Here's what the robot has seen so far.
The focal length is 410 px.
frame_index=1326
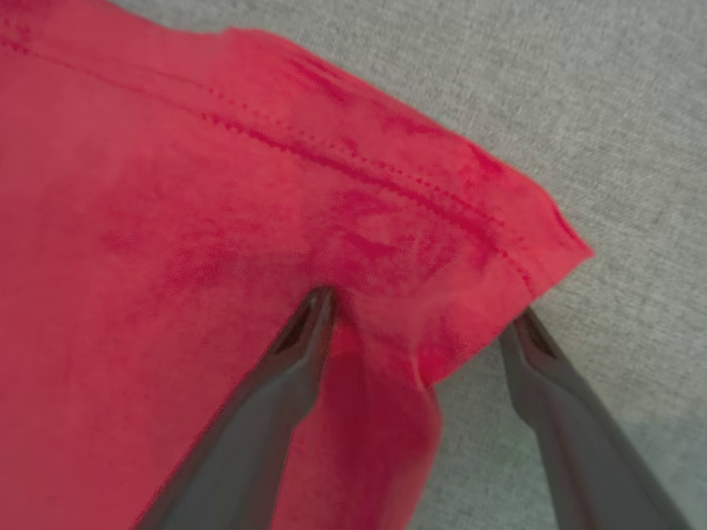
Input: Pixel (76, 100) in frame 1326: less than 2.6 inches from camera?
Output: No
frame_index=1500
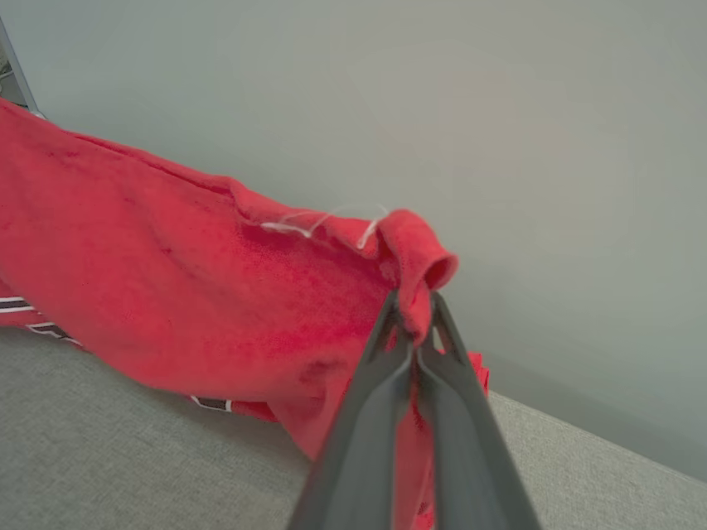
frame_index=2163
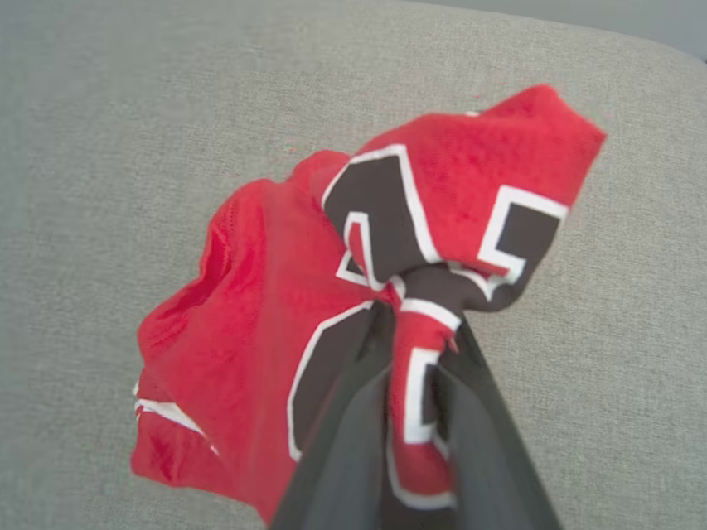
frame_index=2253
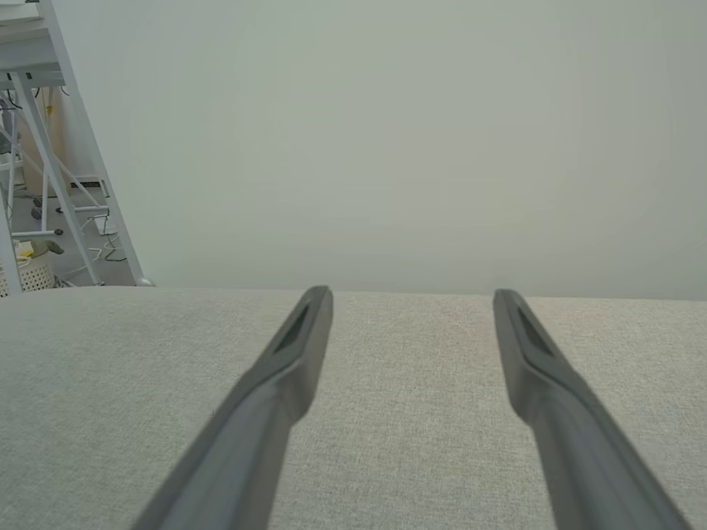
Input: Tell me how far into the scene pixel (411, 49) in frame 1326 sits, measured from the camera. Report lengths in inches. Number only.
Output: 3.4
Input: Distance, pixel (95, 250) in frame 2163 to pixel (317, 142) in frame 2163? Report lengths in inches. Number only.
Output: 6.0
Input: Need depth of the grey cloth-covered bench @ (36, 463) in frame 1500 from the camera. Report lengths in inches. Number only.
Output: 8.4
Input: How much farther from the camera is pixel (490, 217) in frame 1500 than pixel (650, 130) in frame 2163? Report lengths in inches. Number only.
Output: 3.8
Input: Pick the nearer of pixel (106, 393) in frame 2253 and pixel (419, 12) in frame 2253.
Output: pixel (106, 393) in frame 2253
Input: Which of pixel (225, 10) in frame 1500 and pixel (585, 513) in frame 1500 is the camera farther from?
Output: pixel (225, 10) in frame 1500
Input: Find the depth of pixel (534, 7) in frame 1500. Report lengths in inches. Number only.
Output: 10.1
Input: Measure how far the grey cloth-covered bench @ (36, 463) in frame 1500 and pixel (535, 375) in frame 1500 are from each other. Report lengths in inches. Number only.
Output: 18.1
